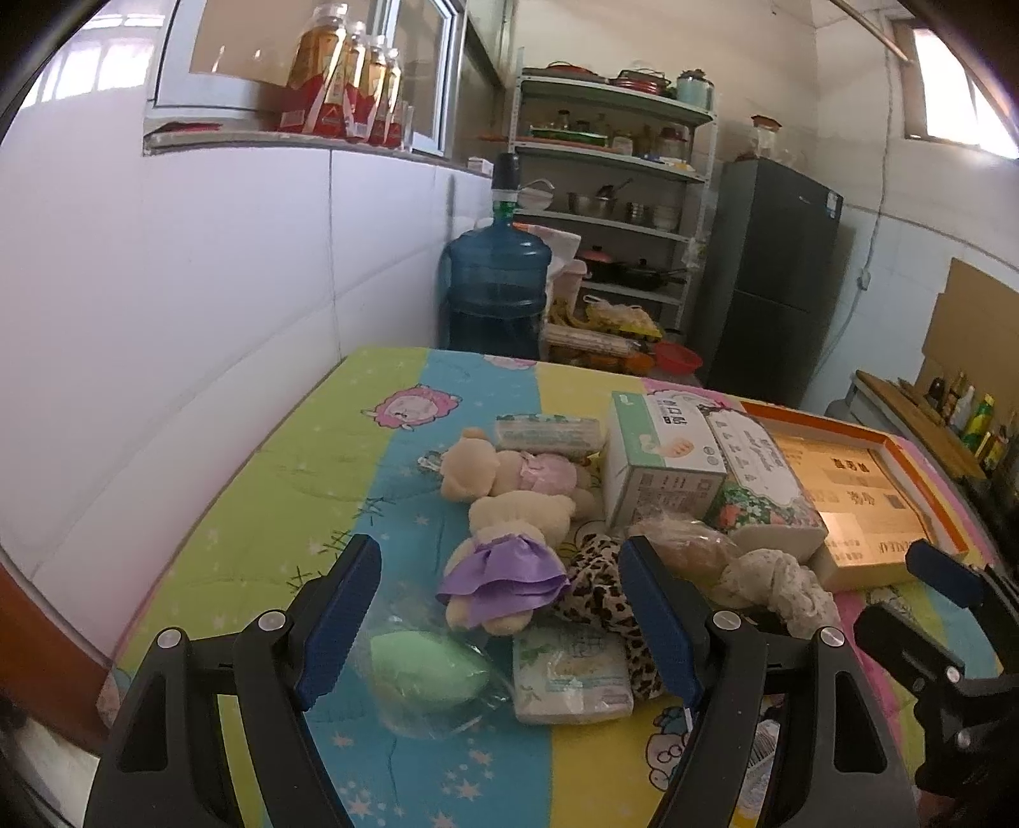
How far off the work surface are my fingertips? around 0.091 metres
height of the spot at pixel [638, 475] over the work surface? around 0.058 metres
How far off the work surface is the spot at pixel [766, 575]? around 0.050 metres
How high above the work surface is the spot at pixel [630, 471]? around 0.059 metres
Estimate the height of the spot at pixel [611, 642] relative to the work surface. around 0.021 metres
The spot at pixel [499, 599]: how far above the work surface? around 0.048 metres
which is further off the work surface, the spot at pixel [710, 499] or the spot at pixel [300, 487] the spot at pixel [710, 499]
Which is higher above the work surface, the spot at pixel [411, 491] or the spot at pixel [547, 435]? the spot at pixel [547, 435]
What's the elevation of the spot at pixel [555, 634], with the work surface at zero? around 0.023 metres
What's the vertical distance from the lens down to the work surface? around 0.195 metres
